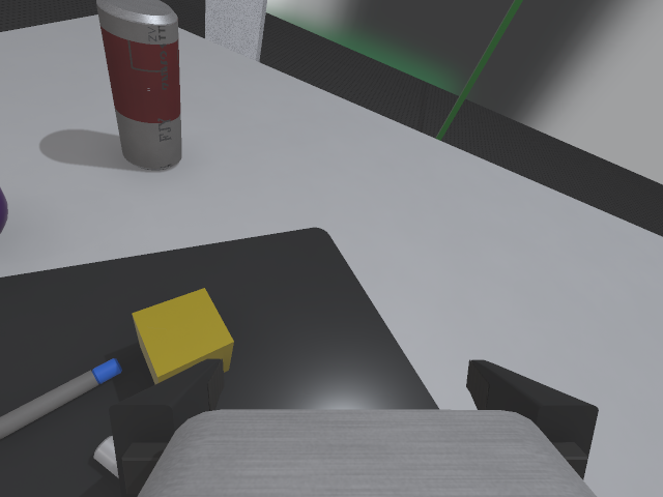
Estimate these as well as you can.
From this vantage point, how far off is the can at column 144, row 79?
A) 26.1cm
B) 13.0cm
A)
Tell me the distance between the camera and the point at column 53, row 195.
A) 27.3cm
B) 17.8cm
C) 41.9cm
A)
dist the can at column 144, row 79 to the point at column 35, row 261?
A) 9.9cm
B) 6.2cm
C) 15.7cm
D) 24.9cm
C)
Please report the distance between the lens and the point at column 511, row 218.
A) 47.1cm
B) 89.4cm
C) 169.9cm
A)
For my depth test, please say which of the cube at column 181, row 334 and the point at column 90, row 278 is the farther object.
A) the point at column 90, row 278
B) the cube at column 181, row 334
A)
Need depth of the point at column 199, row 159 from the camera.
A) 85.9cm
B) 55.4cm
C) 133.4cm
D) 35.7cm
D)
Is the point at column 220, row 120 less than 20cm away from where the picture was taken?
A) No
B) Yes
A)
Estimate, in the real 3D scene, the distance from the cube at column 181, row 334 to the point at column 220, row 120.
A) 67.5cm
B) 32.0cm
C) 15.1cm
B)
